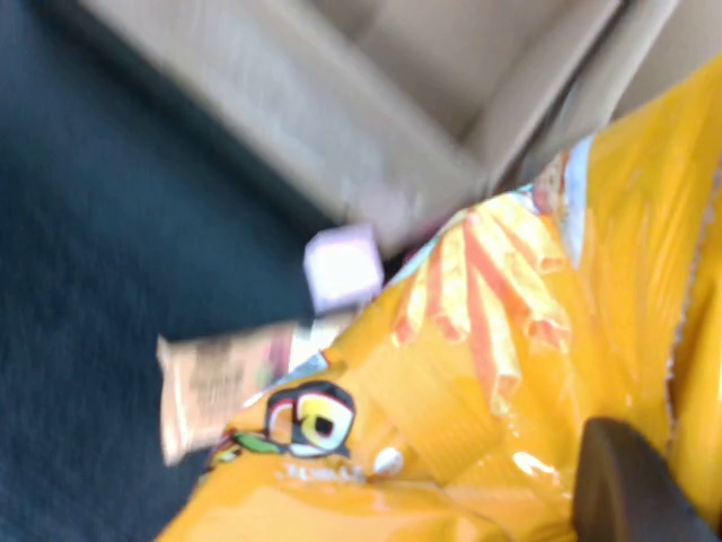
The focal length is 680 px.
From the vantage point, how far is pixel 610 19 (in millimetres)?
375

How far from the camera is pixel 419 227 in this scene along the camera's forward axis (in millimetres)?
390

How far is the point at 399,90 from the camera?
0.489 metres

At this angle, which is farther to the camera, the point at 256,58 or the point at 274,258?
the point at 274,258

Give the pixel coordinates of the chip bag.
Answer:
(508, 374)

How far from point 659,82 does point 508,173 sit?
8.23 inches

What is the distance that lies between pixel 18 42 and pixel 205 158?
0.128 meters

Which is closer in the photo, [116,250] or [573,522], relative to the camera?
[573,522]

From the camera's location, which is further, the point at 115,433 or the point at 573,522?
the point at 115,433

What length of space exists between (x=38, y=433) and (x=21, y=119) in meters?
0.184

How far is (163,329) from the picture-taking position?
1.371 feet

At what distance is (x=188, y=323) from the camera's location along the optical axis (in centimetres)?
42.3

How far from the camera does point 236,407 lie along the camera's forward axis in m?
0.412

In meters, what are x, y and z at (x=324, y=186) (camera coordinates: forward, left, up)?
(0.423, 0.022, 0.061)

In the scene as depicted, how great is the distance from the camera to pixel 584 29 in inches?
15.06

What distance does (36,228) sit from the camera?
404 millimetres

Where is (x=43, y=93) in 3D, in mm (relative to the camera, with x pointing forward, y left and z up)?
(417, 190, 116)

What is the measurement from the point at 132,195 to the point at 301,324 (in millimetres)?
132
